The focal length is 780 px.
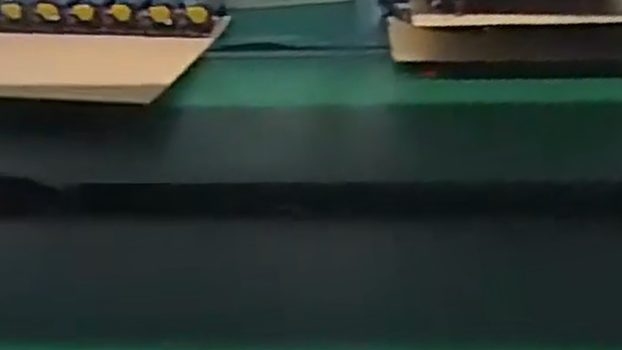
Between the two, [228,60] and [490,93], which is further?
[228,60]

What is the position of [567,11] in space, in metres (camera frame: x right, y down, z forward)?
(0.293, -0.186, 0.888)

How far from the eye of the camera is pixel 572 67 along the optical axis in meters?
0.913

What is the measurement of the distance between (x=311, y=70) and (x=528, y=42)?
0.259 meters

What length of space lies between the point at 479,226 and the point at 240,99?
1.093 ft

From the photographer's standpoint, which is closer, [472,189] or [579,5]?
[472,189]

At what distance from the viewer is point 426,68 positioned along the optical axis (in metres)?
0.905

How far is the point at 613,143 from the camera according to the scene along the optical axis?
0.776 metres

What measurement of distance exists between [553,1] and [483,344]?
0.401 m

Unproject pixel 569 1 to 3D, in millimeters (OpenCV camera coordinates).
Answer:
(295, -198, 889)

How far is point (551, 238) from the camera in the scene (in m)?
0.762

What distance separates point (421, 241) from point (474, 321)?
0.317 feet

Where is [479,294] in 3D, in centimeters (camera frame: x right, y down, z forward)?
(17.0, 12.1, 78.7)

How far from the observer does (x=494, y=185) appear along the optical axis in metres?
0.784

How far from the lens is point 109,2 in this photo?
1.037 m

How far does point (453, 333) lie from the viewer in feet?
2.593

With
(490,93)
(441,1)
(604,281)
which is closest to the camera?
(604,281)

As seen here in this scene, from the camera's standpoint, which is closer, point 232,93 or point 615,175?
point 615,175

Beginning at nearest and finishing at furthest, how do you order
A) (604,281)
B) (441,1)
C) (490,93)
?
(604,281) < (490,93) < (441,1)

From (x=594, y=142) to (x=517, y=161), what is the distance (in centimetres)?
7.8

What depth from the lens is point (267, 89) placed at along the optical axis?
0.954 metres

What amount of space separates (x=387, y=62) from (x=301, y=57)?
0.348 ft

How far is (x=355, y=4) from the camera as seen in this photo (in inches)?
44.83
